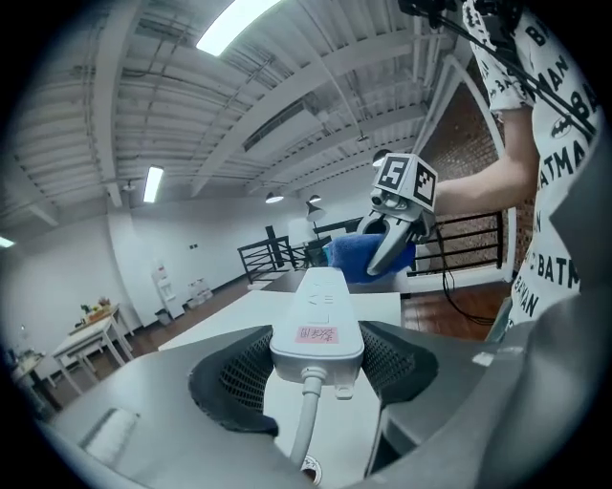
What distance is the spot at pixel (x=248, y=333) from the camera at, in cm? 7.2 centimetres
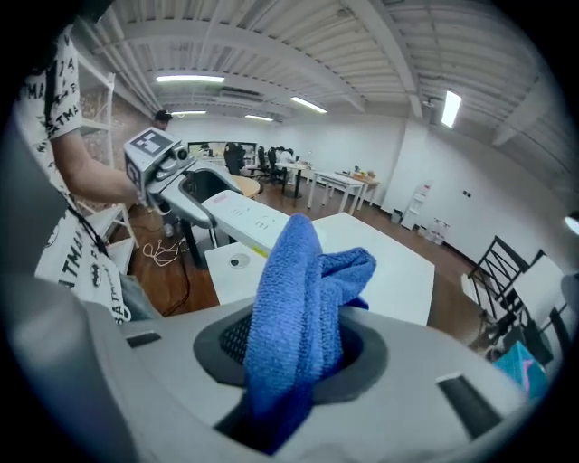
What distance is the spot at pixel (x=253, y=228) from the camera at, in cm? 14.5 centimetres
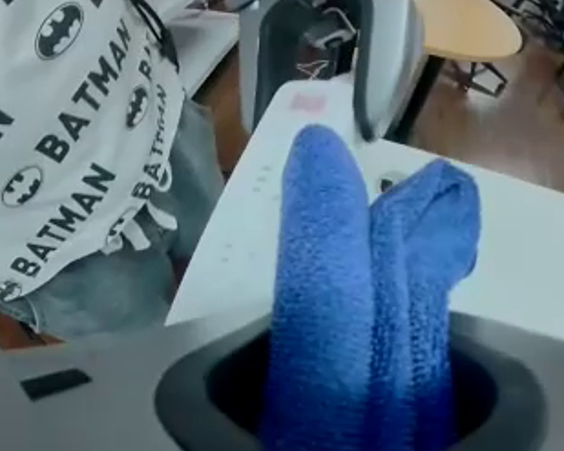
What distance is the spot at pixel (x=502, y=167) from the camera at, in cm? 133.9 centimetres
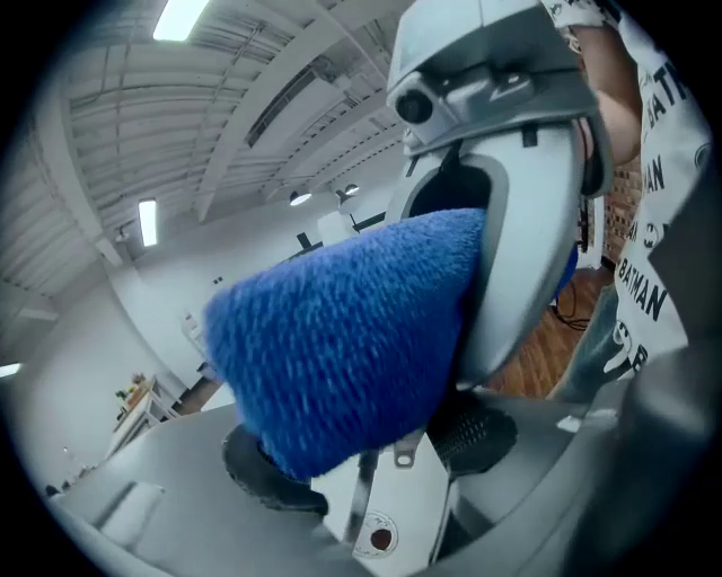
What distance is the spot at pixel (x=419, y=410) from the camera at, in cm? 5.0 centimetres
